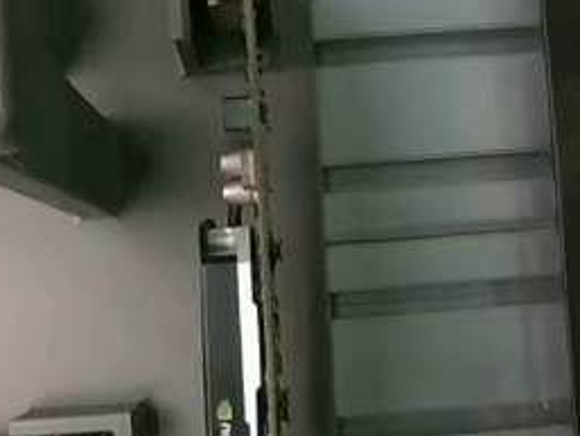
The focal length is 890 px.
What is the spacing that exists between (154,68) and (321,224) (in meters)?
0.071

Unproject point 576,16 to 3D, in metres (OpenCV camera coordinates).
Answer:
(0.086, -0.060, 0.271)

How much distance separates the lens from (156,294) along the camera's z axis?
0.278 m

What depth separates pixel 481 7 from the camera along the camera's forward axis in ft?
0.945

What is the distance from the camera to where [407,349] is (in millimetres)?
282

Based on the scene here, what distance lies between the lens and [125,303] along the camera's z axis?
27.7 centimetres

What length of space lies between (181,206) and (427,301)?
8.3 cm

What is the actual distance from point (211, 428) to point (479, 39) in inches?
6.15

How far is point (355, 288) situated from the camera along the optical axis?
28.3 centimetres

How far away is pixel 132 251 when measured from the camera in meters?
0.279

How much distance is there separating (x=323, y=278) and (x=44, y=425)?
0.312ft

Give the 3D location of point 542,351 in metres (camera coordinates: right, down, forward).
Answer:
(0.081, 0.043, 0.280)

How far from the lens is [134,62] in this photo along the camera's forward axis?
0.928ft

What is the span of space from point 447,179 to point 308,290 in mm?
57

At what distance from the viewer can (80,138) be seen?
0.719ft

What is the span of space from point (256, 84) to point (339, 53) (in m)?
0.090

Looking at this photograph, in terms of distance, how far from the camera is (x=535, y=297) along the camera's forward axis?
0.924ft

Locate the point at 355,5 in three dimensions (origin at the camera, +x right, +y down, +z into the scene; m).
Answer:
(0.021, -0.067, 0.289)
